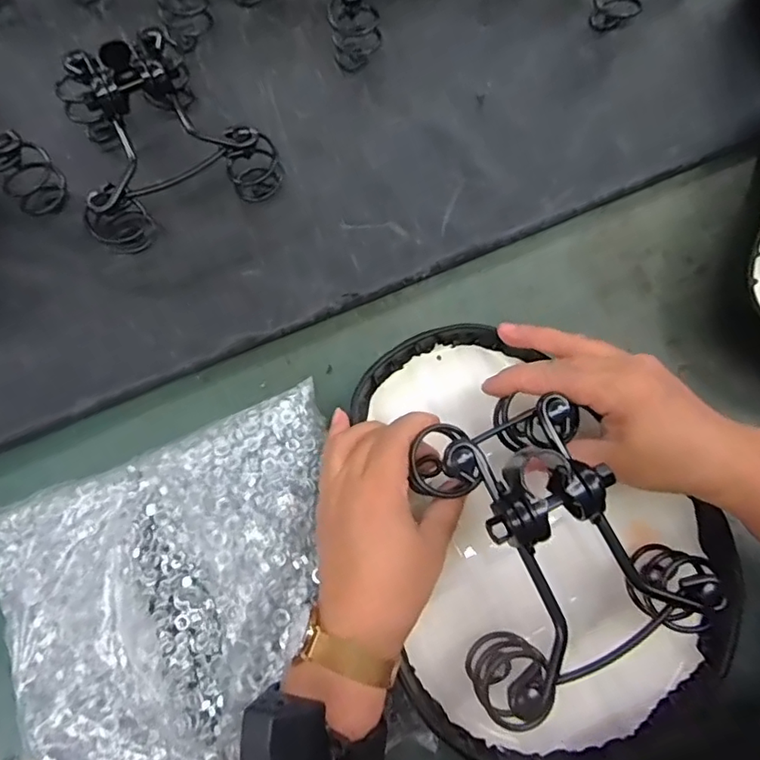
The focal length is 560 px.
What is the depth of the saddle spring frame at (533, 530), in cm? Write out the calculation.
Edges: (439, 424), (585, 678)
True span ~ 16.9 cm
Apparent span = sqrt((585 - 439)**2 + (678 - 424)**2) = 293 px
Distance = focal length * true span / apparent span = 560 * 16.9 / 293 = 32.3 cm
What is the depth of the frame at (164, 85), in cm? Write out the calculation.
Edges: (69, 52), (149, 246)
True span ~ 16.9 cm
Apparent span = sqrt((149 - 69)**2 + (246 - 52)**2) = 210 px
Distance = focal length * true span / apparent span = 560 * 16.9 / 210 = 45.1 cm
